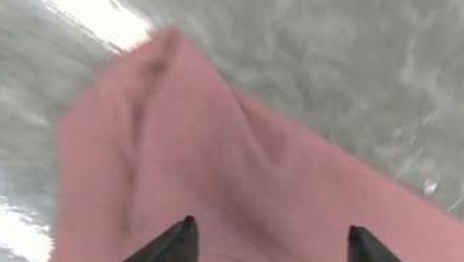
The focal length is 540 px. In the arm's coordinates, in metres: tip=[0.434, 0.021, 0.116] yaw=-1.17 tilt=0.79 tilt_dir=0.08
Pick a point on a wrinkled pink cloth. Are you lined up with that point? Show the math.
Wrinkled pink cloth: pixel (161, 144)
Going straight down, the gripper lands at: (211, 178)
Offset right in the image: about -0.023 m
Offset up in the image: about 0.016 m
Image right, in the arm's axes = (cos(yaw), sin(yaw)) = (cos(-1.17), sin(-1.17)) = (0.390, -0.921)
Image up, in the arm's axes = (-sin(yaw), cos(yaw)) = (0.921, 0.390)
Move = offset right * image right + offset up * image up = -0.023 * (0.390, -0.921) + 0.016 * (0.921, 0.390) = (0.006, 0.027) m
Target = tip + move = (0.434, 0.021) + (0.006, 0.027) = (0.440, 0.048) m
Length of the move = sqrt(0.006^2 + 0.027^2) = 0.028 m
Lined up (within 0.02 m)? 0.028 >= 0.02, so no
